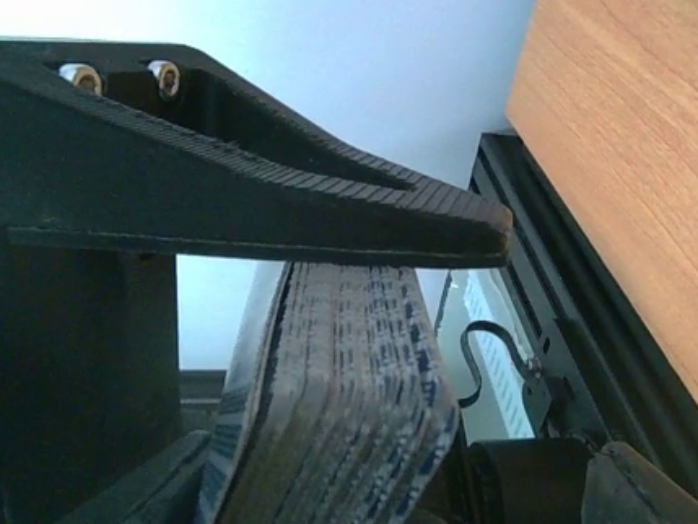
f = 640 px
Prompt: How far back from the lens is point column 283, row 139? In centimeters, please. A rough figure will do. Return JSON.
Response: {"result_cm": 11}

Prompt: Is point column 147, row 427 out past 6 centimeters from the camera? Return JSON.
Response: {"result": true}

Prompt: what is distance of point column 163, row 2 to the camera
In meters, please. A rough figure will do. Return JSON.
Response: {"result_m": 0.43}

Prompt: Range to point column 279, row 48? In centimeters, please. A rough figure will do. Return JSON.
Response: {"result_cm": 45}

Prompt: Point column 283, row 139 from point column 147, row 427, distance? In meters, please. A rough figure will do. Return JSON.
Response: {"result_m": 0.07}

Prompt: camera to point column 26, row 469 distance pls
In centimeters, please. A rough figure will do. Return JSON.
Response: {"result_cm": 11}

